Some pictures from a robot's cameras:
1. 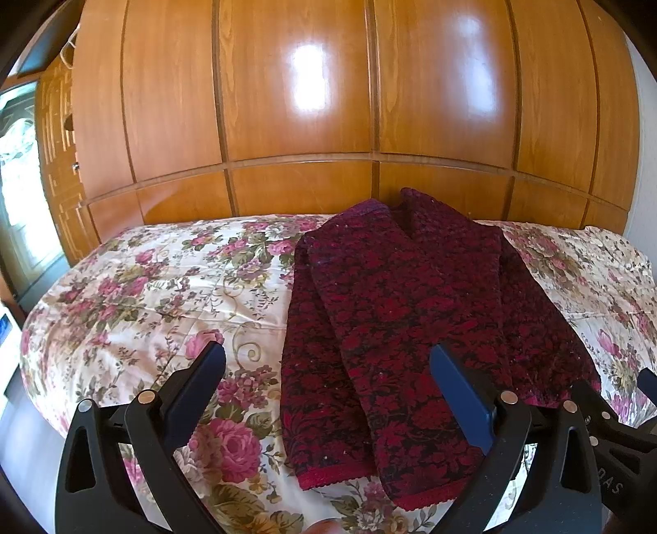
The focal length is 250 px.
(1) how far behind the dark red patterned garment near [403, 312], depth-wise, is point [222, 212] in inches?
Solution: 17.7 inches.
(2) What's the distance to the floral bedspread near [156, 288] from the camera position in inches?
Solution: 14.9 inches.
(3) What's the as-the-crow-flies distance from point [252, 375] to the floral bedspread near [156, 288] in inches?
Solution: 11.0 inches.
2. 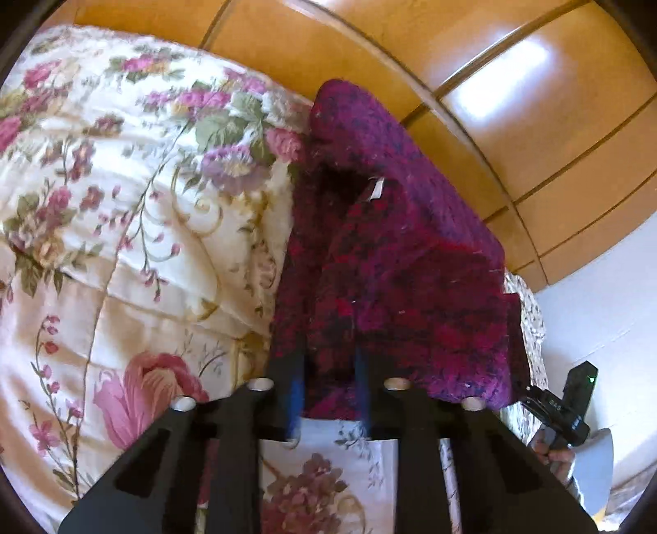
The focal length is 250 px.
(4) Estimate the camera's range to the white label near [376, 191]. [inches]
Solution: 6.4 inches.
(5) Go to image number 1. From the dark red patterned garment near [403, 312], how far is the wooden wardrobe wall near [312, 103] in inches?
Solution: 20.6 inches.
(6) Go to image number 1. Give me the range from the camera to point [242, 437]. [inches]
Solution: 7.2 inches.
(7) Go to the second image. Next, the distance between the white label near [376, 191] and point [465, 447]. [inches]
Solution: 6.0 inches.
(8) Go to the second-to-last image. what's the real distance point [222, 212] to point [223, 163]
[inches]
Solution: 5.8 inches.
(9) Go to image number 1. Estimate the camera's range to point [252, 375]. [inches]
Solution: 9.6 inches.
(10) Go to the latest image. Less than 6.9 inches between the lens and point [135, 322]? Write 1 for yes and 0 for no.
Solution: 1
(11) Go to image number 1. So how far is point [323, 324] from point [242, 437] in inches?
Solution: 5.9 inches.
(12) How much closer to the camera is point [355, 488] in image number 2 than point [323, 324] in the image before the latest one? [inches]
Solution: 6.5 inches.
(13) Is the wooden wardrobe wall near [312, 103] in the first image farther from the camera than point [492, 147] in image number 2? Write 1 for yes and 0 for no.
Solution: 1
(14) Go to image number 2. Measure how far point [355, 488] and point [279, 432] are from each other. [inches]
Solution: 4.0 inches.
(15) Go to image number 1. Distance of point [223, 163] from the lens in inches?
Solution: 23.6 inches.
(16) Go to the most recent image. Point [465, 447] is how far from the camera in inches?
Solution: 2.1 inches.
